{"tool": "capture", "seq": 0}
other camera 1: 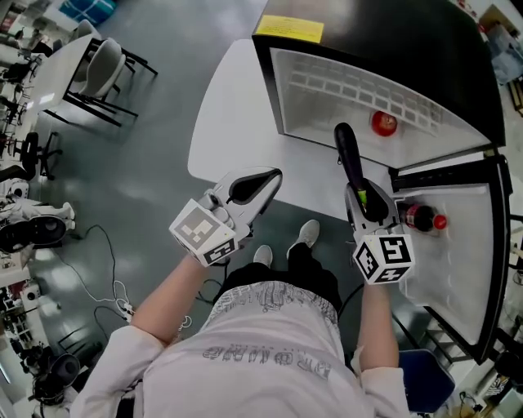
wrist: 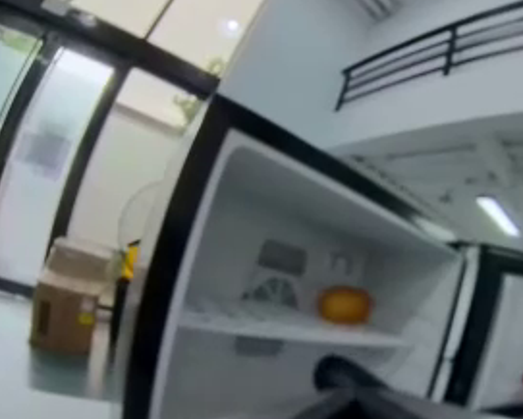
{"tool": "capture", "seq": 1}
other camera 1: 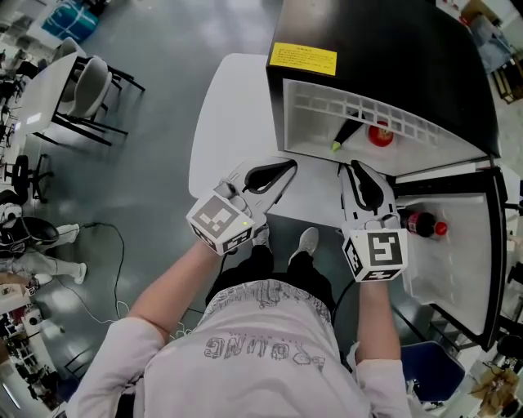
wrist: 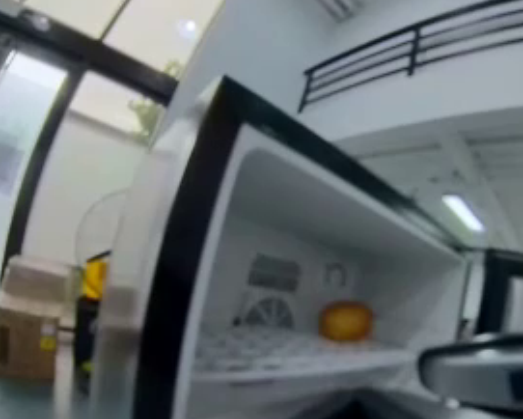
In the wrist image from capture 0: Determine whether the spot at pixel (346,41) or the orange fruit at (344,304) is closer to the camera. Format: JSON {"estimate": "orange fruit at (344,304)"}
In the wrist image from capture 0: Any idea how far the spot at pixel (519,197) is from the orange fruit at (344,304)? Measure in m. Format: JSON {"estimate_m": 3.13}
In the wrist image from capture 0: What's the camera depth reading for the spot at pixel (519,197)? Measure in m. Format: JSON {"estimate_m": 2.25}
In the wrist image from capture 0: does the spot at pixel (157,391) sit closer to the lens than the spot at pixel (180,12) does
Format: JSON {"estimate": true}
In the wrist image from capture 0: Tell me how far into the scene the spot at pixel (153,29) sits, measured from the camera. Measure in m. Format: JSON {"estimate_m": 2.98}
